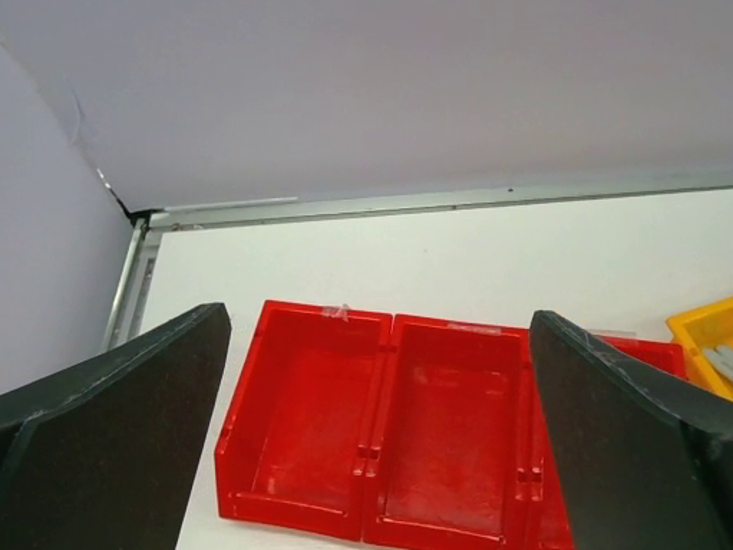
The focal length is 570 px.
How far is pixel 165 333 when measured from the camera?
12.0 centimetres

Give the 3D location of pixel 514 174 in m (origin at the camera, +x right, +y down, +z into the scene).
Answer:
(0.177, -0.120, 0.663)

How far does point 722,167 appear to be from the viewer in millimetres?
643

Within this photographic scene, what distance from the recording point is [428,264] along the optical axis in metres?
0.617

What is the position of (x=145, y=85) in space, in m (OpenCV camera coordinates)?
(-0.215, -0.184, 0.551)

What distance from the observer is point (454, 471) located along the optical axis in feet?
1.611

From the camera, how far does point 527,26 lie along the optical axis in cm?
49.5

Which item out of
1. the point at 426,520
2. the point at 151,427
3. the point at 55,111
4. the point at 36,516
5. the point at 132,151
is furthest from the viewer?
the point at 132,151

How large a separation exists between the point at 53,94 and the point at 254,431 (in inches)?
15.00

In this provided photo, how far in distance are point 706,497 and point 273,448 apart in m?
0.491

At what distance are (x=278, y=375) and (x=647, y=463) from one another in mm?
478

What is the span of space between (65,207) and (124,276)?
0.112 m

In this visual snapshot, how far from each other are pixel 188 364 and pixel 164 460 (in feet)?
0.068

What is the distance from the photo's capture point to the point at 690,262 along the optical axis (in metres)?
0.577

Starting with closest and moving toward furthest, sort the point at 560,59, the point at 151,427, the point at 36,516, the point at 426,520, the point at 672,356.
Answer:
the point at 36,516 → the point at 151,427 → the point at 672,356 → the point at 426,520 → the point at 560,59

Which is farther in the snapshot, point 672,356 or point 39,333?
point 39,333

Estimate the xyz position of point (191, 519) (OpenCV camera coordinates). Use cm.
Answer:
(-15.1, 21.1, 50.2)

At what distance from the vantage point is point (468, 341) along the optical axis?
488mm

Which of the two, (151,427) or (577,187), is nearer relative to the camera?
(151,427)

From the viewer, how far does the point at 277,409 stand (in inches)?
20.94

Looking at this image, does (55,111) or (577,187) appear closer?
(55,111)

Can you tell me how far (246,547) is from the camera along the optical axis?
48.4cm

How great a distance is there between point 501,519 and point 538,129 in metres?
0.394
